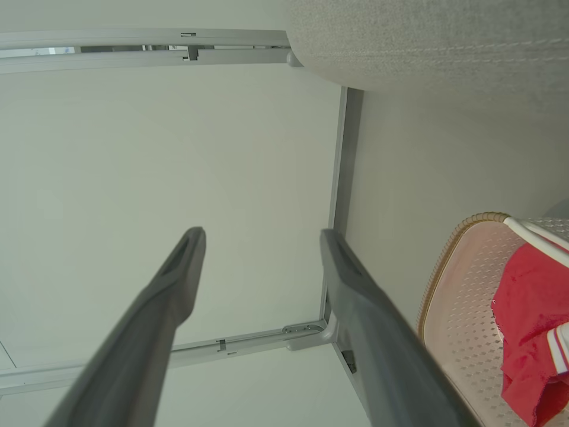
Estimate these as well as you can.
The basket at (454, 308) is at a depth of 49 centimeters.
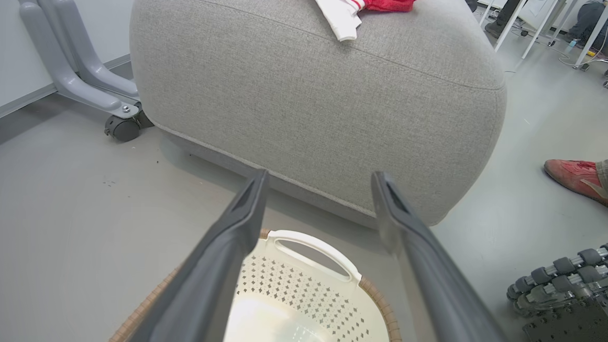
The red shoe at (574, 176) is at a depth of 70 centimeters.
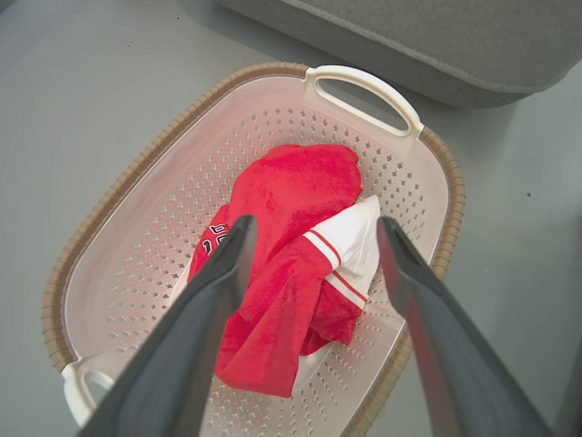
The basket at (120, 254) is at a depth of 24 centimeters.
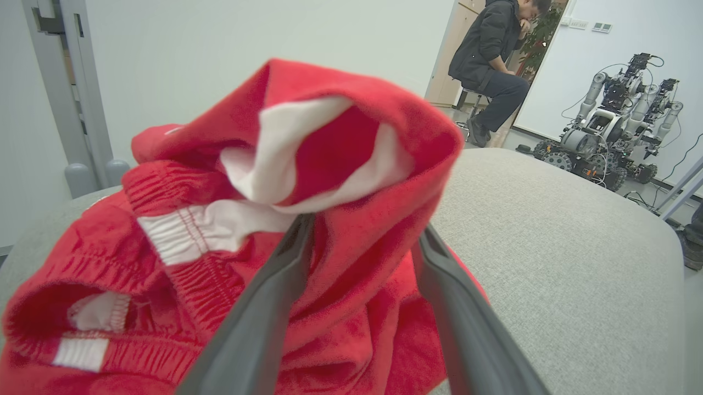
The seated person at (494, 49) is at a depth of 188 centimeters.
